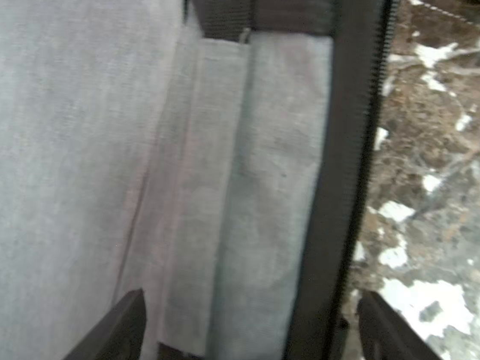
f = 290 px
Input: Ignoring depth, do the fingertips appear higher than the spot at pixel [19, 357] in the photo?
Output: Yes.
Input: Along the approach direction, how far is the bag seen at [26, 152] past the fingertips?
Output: Roughly 6.6 centimeters.
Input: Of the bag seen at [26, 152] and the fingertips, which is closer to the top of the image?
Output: The bag seen at [26, 152].
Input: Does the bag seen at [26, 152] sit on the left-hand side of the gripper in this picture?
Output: Yes.
